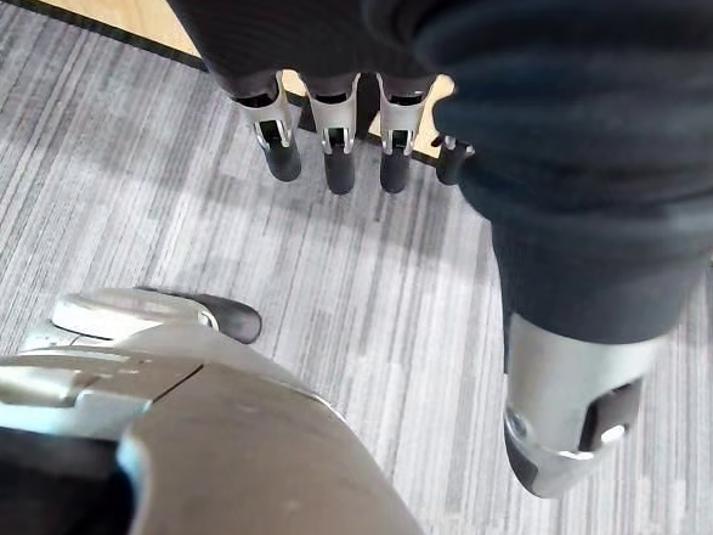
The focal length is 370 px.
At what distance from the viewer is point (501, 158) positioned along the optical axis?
0.215ft

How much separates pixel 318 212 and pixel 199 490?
57.2cm

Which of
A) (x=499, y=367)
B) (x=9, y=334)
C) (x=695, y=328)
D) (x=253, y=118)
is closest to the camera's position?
(x=253, y=118)

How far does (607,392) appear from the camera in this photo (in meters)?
0.08

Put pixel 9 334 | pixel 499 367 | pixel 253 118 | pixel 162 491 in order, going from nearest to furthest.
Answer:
1. pixel 162 491
2. pixel 253 118
3. pixel 9 334
4. pixel 499 367

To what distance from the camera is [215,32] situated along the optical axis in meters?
0.08

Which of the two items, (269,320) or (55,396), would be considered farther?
(269,320)

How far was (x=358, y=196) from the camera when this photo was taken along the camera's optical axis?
679 millimetres

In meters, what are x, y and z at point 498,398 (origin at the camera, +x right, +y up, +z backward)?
(0.268, -0.246, -0.670)

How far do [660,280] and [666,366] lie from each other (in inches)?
38.20

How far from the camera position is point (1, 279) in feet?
1.72

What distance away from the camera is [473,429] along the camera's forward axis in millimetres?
645

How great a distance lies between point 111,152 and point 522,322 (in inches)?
26.63

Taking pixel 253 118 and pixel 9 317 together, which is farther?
pixel 9 317

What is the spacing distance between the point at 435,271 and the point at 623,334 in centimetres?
62.6

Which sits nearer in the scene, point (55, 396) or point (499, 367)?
point (55, 396)

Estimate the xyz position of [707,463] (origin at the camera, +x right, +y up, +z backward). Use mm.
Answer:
(781, -437, -756)

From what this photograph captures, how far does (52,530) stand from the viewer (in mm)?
99

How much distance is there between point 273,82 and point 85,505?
130 millimetres

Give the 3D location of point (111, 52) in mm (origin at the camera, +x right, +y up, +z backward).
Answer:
(-386, 338, -614)

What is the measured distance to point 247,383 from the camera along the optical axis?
17.6 centimetres

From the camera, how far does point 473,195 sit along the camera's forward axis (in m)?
0.07

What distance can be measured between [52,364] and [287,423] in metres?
0.10
